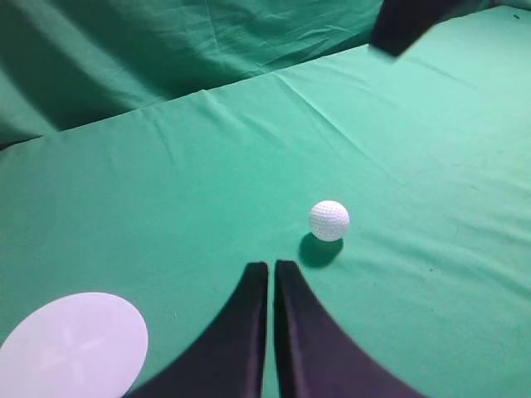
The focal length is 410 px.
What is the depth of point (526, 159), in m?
0.480
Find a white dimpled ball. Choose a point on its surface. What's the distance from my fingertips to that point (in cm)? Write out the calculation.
Where the fingertips would meet: at (273, 292), depth ≈ 12.0 cm
White dimpled ball: at (328, 215), depth ≈ 38.9 cm
Forward = object depth - fingertip depth = 38.9 - 12.0 = 26.9 cm
Right of the fingertips ≈ 5.8 cm
Down from the fingertips ≈ -0.3 cm
Total distance = √(forward² + right² + down²) = √(26.9² + 5.8² + (-0.3)²) = 27.5 cm
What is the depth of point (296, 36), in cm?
76.6
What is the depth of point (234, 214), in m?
0.460
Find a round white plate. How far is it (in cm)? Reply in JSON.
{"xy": [80, 347], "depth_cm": 34.3}
